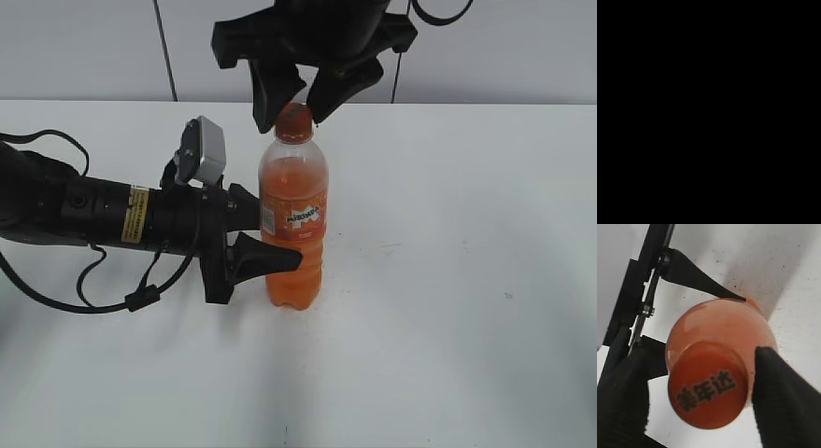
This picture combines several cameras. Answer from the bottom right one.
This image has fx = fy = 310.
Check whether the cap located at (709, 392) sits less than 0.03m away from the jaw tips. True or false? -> True
